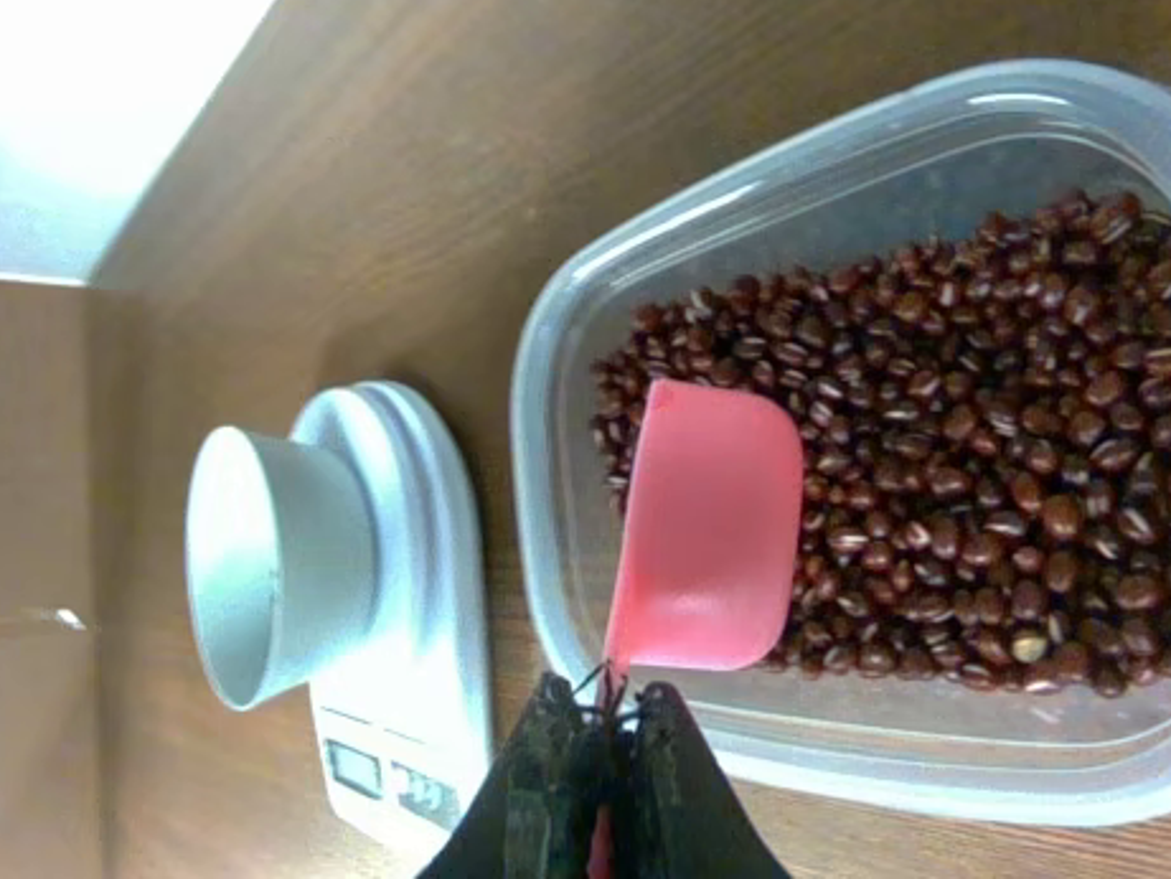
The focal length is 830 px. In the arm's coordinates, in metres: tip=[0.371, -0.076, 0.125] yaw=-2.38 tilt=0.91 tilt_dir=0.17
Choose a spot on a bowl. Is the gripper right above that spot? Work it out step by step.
Bowl: pixel (1004, 133)
Where the gripper would land: (971, 614)
Error right in the image ≈ 0.018 m
Error up in the image ≈ 0.081 m
Image right, in the arm's axes = (cos(yaw), sin(yaw)) = (cos(-2.38), sin(-2.38)) = (-0.724, -0.690)
Image up, in the arm's axes = (-sin(yaw), cos(yaw)) = (0.690, -0.724)
Move = error right × image right + error up × image up = 0.018 × (-0.724, -0.690) + 0.081 × (0.690, -0.724) = (0.043, -0.071) m
Target = tip + move = (0.371, -0.076) + (0.043, -0.071) = (0.414, -0.147) m
Distance to move = √(0.043² + (-0.071)²) = 0.083 m
Lined up (within 0.02 m)? 0.083 ≥ 0.02, so no
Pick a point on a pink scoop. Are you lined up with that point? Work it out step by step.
Pink scoop: pixel (717, 476)
Where the gripper would land: (971, 614)
Error right in the image ≈ 0.000 m
Error up in the image ≈ 0.028 m
Image right, in the arm's axes = (cos(yaw), sin(yaw)) = (cos(-2.38), sin(-2.38)) = (-0.724, -0.690)
Image up, in the arm's axes = (-sin(yaw), cos(yaw)) = (0.690, -0.724)
Move = error right × image right + error up × image up = 0.000 × (-0.724, -0.690) + 0.028 × (0.690, -0.724) = (0.019, -0.020) m
Target = tip + move = (0.371, -0.076) + (0.019, -0.020) = (0.390, -0.096) m
Distance to move = √(0.019² + (-0.020)²) = 0.028 m
Lined up (within 0.02 m)? 0.028 ≥ 0.02, so no
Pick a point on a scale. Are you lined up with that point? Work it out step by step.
Scale: pixel (402, 689)
Where the gripper would land: (971, 614)
Error right in the image ≈ -0.265 m
Error up in the image ≈ -0.078 m
Image right, in the arm's axes = (cos(yaw), sin(yaw)) = (cos(-2.38), sin(-2.38)) = (-0.724, -0.690)
Image up, in the arm's axes = (-sin(yaw), cos(yaw)) = (0.690, -0.724)
Move = error right × image right + error up × image up = -0.265 × (-0.724, -0.690) + (-0.078) × (0.690, -0.724) = (0.138, 0.239) m
Target = tip + move = (0.371, -0.076) + (0.138, 0.239) = (0.509, 0.163) m
Distance to move = √(0.138² + 0.239²) = 0.276 m
Lined up (within 0.02 m)? 0.276 ≥ 0.02, so no
